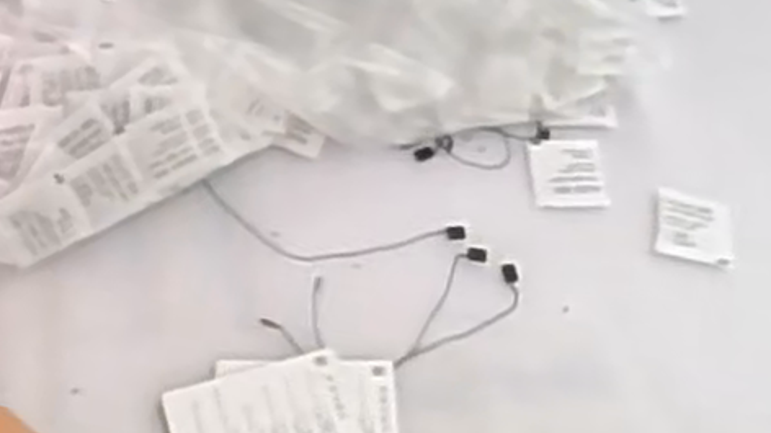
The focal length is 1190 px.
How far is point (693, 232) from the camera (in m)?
0.653
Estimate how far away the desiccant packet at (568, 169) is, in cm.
67.6
